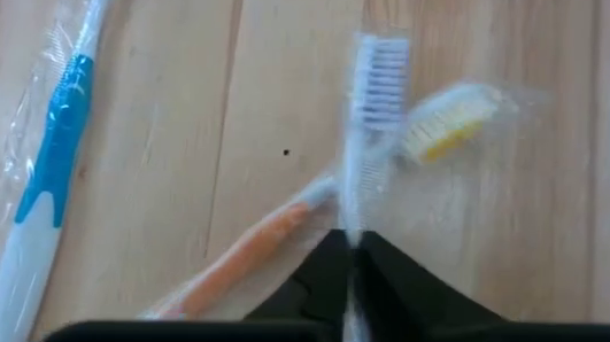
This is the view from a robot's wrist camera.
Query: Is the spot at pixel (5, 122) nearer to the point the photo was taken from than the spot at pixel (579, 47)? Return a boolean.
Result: false
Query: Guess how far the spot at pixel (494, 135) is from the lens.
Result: The camera sees the spot at pixel (494, 135) at a depth of 11.7 cm.
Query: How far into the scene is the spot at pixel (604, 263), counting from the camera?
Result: Looking through the camera, the spot at pixel (604, 263) is about 11.1 cm away.
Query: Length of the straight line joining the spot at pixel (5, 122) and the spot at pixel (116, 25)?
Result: The spot at pixel (5, 122) and the spot at pixel (116, 25) are 5.5 cm apart.
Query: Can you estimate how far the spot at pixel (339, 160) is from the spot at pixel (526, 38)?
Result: The distance separating the spot at pixel (526, 38) and the spot at pixel (339, 160) is roughly 7.6 cm.
